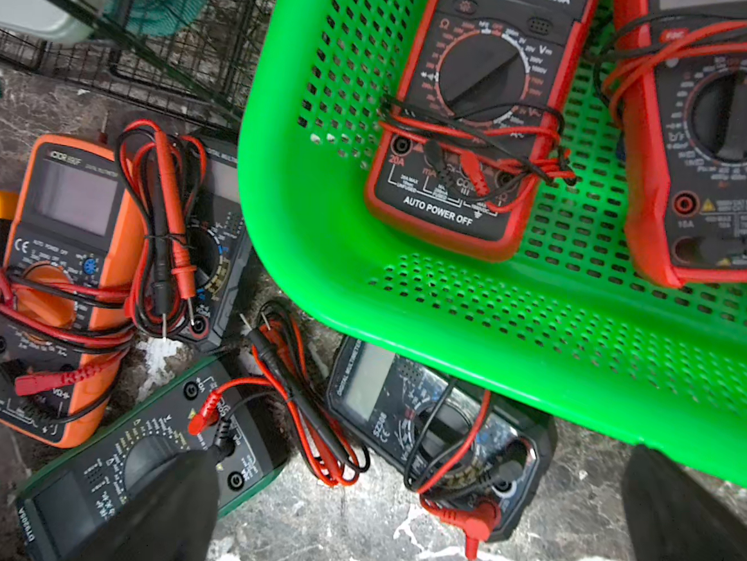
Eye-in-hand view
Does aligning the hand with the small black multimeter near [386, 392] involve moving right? No
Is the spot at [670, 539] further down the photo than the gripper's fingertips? Yes
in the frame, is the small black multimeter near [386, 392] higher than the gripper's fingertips Yes
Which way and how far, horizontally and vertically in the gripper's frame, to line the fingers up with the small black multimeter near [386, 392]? 0.018 m to the left / 0.085 m down
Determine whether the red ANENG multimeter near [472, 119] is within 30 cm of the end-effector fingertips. Yes
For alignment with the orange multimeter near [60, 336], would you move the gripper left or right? Left
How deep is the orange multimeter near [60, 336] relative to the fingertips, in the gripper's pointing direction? 0.130 m
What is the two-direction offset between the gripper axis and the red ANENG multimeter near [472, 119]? 0.026 m to the right / 0.036 m up
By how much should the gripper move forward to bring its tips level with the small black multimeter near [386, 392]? 0.105 m
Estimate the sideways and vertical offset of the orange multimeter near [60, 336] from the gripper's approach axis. 0.205 m to the left / 0.073 m down
